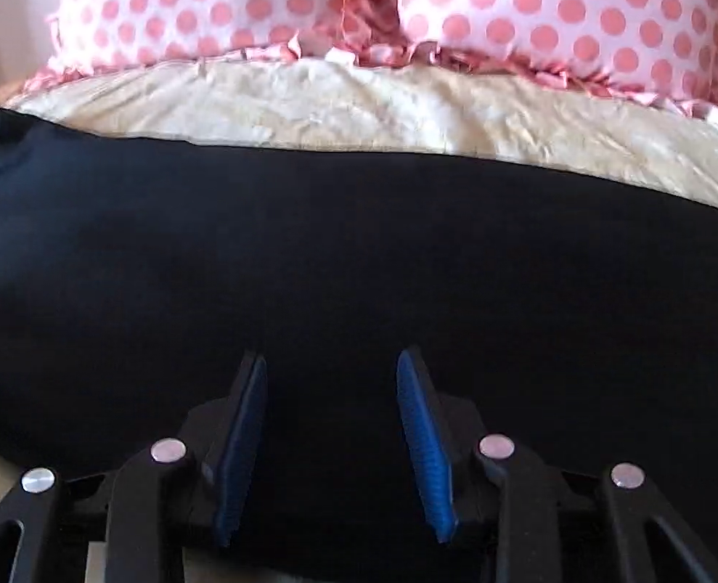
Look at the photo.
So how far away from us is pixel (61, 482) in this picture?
It's about 2.4 in away.

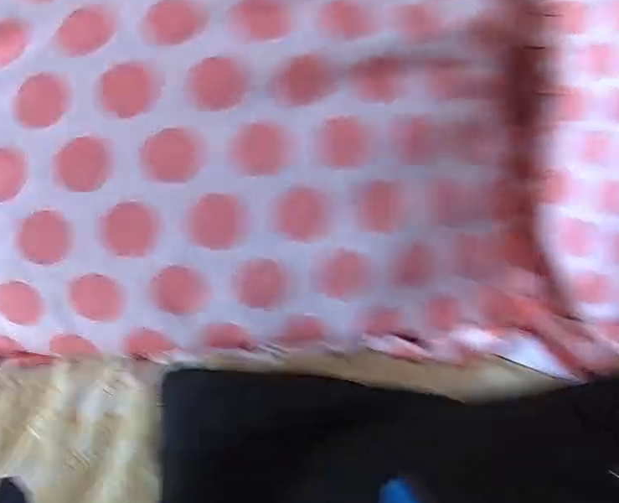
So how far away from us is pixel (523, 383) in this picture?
It's about 11.6 in away.

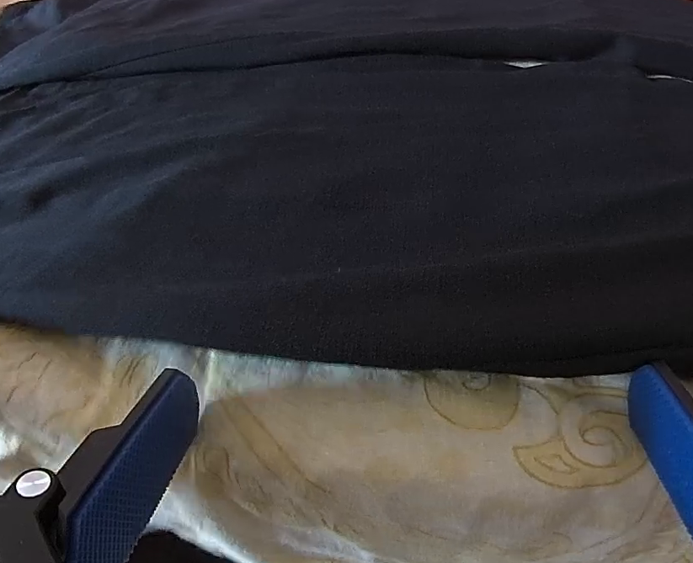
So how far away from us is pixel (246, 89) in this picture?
It's about 9.3 in away.

